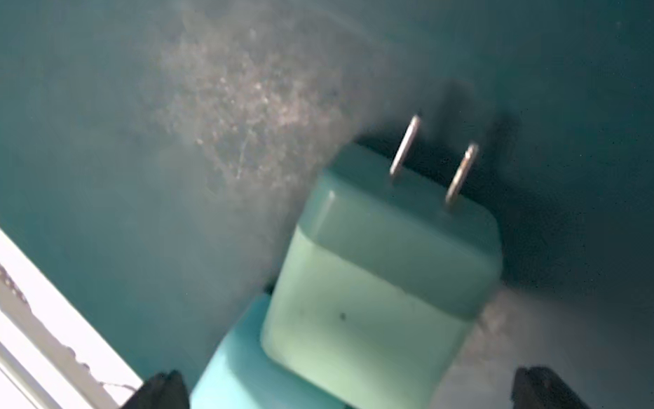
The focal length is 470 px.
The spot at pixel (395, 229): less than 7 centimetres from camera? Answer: no
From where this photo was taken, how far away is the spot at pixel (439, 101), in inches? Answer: around 4.3 inches
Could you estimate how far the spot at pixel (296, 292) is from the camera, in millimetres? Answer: around 102 millimetres
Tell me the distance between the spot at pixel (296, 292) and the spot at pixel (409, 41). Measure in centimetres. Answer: around 5.9 centimetres
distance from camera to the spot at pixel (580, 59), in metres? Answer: around 0.100 metres
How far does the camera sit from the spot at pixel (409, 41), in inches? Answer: around 4.2 inches
